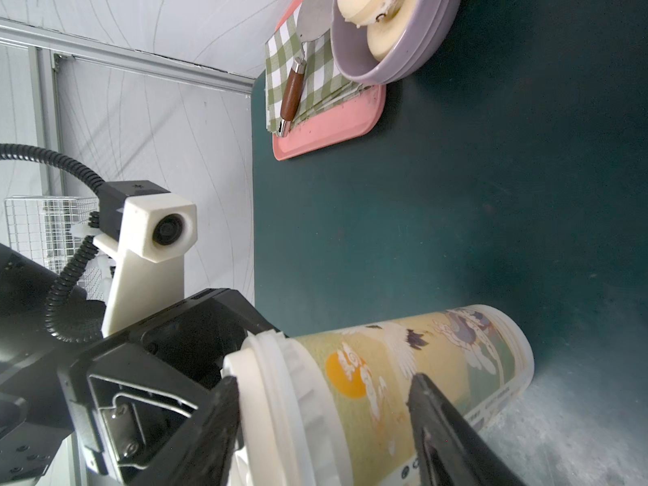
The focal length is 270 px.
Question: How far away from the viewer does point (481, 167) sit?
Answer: 0.208 m.

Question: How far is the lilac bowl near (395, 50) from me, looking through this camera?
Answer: 0.203 m.

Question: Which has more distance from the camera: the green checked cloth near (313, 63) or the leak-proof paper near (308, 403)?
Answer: The green checked cloth.

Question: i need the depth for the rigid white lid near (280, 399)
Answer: 0.092 m.

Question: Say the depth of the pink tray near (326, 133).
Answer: 0.377 m.

